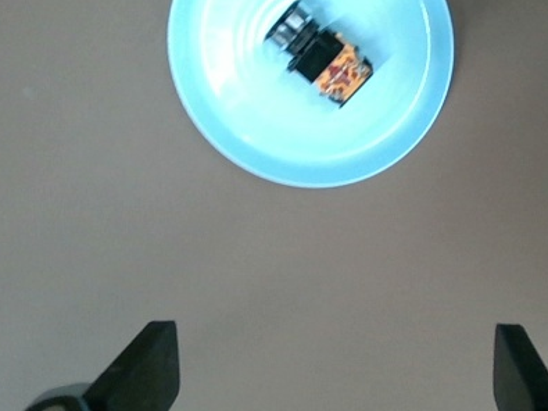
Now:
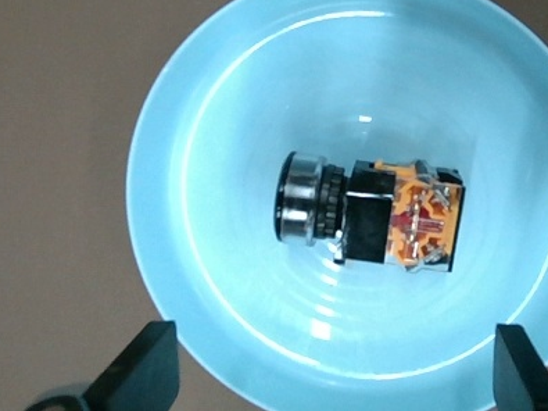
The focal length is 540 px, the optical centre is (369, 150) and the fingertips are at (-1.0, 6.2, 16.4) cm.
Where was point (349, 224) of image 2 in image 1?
[307, 54]
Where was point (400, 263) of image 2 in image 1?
[318, 89]
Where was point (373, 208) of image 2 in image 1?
[324, 55]
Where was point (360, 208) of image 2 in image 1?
[317, 50]
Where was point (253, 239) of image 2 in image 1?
[249, 31]
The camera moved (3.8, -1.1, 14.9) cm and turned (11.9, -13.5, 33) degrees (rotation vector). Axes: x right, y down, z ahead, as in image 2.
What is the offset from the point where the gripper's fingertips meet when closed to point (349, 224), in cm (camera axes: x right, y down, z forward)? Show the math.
Match in image 1: (307, 54)
Lens distortion: small
With the camera's turn undone = (307, 54) rotated by (-11.9, 13.5, -33) degrees = (418, 175)
Disparity in x = 418 - 349 = 69 px
Pixels from centre = 418 - 369 = 49 px
Depth = (focal length * move right - pixels from centre * move ahead) / disparity = (540 * 3.8 - 49 * 14.9) / 69 = (2052 - 730.1) / 69 = 1321.9 / 69 = 19.2 cm
Right of the camera = (x - centre x) * depth / focal length = (349 - 369) * 19.2 / 540 = -0.7 cm
Down from the camera = (y - centre y) * depth / focal length = (224 - 150) * 19.2 / 540 = 2.6 cm
From the fingertips = (right, down, depth) - fingertips = (-0.7, 2.6, 19.2) - (-1.0, 6.2, 16.4) = (0.3, -3.6, 2.8) cm
Is that point where the fingertips would close? no
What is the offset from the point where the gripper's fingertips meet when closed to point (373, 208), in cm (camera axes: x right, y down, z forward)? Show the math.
Match in image 1: (324, 55)
Lens distortion: small
With the camera's turn undone = (324, 55) rotated by (-11.9, 13.5, -33) degrees = (433, 166)
Disparity in x = 433 - 373 = 60 px
Pixels from centre = 433 - 369 = 64 px
Depth = (focal length * move right - pixels from centre * move ahead) / disparity = (540 * 3.8 - 64 * 14.9) / 60 = (2052 - 953.6) / 60 = 1098.4 / 60 = 18.3 cm
Right of the camera = (x - centre x) * depth / focal length = (373 - 369) * 18.3 / 540 = 0.1 cm
Down from the camera = (y - centre y) * depth / focal length = (208 - 150) * 18.3 / 540 = 2.0 cm
From the fingertips = (right, down, depth) - fingertips = (0.1, 2.0, 18.3) - (-1.0, 6.2, 16.4) = (1.1, -4.2, 1.9) cm
Is that point where the fingertips would close? no
